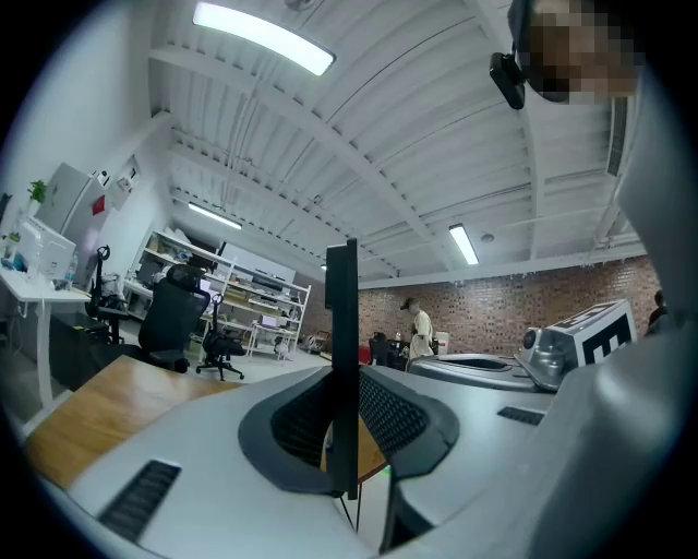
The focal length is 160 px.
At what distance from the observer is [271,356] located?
11.149ft

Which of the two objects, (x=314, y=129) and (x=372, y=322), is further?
(x=372, y=322)

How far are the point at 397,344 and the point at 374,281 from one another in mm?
2102

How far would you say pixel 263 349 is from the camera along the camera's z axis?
10.531 feet

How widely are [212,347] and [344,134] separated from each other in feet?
9.665

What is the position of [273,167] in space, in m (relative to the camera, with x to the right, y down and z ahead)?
(-1.079, -1.503, 1.949)

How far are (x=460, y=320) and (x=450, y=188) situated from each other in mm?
2392

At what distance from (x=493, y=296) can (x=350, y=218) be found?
2.996 m

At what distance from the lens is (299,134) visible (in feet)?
4.869

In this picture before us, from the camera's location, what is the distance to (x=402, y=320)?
12.195ft

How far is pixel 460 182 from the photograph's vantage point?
164.7 cm

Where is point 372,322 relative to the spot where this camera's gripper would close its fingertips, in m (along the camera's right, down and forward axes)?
(0.588, 1.239, 4.221)

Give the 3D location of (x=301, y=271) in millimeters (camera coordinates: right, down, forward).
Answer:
(-1395, -102, 4601)

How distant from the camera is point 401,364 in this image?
115.47 inches

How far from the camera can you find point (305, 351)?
5059 millimetres

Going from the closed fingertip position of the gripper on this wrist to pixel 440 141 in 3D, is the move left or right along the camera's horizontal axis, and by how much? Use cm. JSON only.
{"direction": "right", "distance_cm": 90.1}

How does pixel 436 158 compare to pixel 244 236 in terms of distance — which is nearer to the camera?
pixel 436 158

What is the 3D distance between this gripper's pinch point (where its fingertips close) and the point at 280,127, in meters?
2.273

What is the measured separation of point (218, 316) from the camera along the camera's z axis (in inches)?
106.76

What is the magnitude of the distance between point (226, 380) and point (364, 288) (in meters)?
4.111

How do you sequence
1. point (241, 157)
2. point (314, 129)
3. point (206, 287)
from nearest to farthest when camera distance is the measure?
point (314, 129) → point (241, 157) → point (206, 287)

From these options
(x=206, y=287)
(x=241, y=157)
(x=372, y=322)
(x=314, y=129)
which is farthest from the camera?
(x=372, y=322)

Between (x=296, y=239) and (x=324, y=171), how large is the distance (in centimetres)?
221.4

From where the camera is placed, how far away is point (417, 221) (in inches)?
90.85

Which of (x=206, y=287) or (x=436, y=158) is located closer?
(x=436, y=158)

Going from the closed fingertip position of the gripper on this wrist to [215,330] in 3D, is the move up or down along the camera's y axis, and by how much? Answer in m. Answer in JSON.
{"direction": "down", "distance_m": 0.666}

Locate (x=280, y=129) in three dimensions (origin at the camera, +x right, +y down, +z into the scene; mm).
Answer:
(-785, -1646, 1422)
